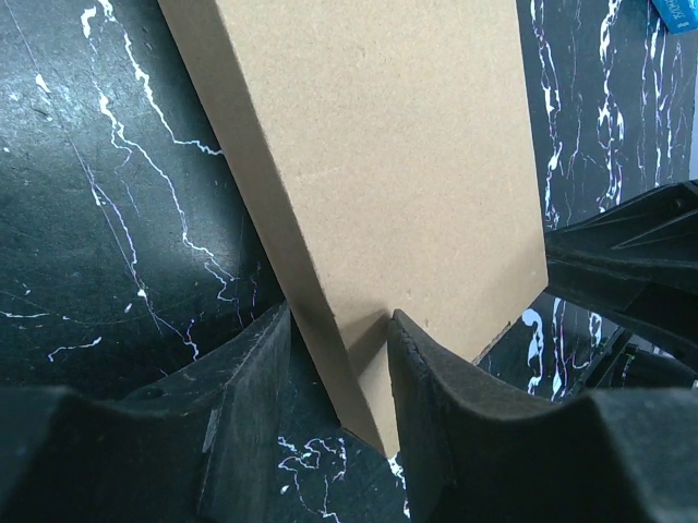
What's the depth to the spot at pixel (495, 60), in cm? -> 16 cm
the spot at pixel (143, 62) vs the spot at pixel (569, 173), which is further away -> The spot at pixel (569, 173)
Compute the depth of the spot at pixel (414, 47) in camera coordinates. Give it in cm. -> 14 cm
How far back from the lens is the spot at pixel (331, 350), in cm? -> 15 cm
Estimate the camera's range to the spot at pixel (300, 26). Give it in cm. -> 11 cm
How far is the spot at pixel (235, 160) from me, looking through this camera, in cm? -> 13 cm
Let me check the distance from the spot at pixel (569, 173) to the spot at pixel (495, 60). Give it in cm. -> 17 cm
